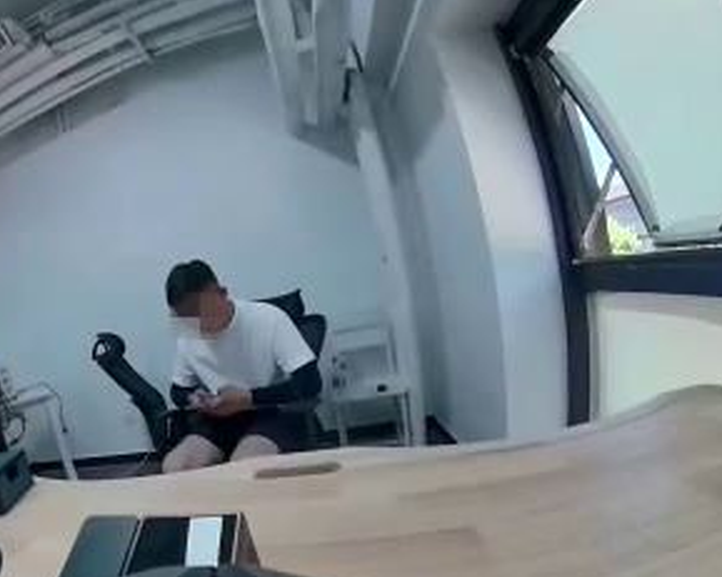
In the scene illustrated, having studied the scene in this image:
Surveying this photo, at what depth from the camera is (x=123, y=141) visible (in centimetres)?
223.9

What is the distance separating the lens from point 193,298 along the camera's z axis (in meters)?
1.14

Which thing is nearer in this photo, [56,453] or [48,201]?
[56,453]

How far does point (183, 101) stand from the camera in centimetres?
230.0

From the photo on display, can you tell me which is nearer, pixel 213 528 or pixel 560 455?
pixel 213 528

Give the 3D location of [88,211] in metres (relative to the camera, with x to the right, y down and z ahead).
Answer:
(-1.787, -0.637, 2.186)

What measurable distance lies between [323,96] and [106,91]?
1.60 metres

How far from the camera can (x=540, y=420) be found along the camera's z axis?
1346 millimetres

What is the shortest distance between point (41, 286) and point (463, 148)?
107.44 inches

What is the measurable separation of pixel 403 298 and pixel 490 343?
0.58 metres

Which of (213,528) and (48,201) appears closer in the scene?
(213,528)

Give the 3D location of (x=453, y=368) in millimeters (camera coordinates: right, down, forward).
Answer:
(468, 379, 1943)

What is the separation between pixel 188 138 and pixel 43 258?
1362mm

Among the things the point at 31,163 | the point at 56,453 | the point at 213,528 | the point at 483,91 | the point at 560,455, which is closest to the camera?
the point at 213,528

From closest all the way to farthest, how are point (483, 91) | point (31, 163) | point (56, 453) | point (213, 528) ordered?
point (213, 528)
point (483, 91)
point (56, 453)
point (31, 163)

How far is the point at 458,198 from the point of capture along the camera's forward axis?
153.5 centimetres

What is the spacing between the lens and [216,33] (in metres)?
2.10

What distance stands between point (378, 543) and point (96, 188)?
2.78m

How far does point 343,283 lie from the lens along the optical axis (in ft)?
7.78

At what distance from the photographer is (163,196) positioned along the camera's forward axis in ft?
7.42

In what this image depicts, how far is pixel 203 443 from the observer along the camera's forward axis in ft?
3.64

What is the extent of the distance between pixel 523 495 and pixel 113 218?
2669mm

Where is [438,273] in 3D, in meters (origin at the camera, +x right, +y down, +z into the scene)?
(0.381, -0.077, 1.996)
